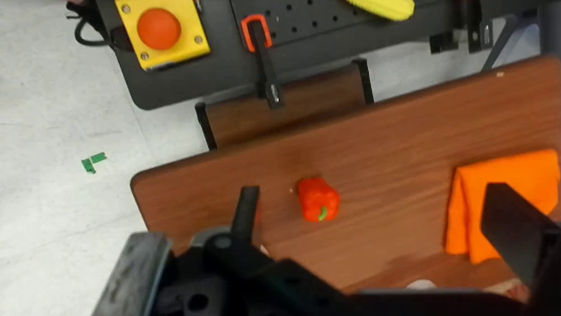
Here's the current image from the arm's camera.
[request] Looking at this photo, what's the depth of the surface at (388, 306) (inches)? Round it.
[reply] It's about 4 inches away.
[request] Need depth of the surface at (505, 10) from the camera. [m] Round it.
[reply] Its depth is about 0.50 metres.
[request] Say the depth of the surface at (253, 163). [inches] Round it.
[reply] About 21 inches.
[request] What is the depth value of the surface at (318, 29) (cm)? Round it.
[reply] 48 centimetres or so.
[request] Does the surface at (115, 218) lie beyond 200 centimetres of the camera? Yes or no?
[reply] No.
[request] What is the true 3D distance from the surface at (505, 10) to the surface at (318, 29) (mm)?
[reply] Approximately 242 millimetres.
